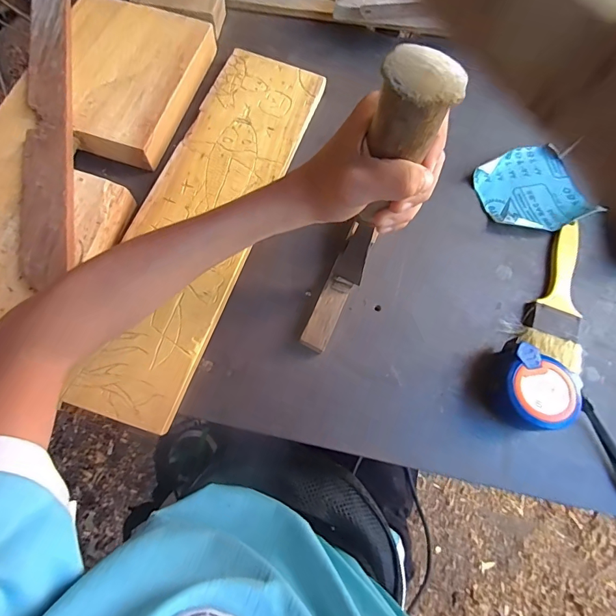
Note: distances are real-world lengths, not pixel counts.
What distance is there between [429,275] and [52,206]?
358mm

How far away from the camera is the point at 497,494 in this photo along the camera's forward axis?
1.041m

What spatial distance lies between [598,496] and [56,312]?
43.8cm

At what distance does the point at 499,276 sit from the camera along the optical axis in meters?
0.414

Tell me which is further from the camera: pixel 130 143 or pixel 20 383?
pixel 130 143

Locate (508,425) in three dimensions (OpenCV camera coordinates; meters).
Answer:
(0.174, 0.099, 0.374)

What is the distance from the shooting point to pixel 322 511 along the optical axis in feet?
1.390

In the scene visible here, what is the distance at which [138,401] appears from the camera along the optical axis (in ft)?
1.097

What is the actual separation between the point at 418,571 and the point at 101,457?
0.800 metres

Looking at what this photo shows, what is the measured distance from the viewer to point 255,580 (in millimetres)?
271

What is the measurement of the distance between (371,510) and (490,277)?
0.257 m

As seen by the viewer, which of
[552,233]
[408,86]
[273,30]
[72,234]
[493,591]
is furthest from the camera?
[493,591]

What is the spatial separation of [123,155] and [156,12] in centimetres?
17.7

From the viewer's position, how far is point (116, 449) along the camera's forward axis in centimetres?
101.5

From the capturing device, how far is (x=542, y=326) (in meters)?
0.389

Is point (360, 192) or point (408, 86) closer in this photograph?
point (408, 86)

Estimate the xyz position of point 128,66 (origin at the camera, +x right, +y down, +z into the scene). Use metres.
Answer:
(-0.192, -0.260, 0.397)

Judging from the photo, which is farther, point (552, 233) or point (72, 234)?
point (552, 233)

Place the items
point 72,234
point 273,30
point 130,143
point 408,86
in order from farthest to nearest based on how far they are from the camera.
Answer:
point 273,30 → point 130,143 → point 72,234 → point 408,86

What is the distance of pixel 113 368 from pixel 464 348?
12.45 inches

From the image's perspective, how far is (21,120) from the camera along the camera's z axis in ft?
1.191

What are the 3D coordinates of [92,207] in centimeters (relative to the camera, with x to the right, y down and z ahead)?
(-20.1, -9.5, 35.5)

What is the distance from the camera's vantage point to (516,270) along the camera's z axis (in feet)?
1.366
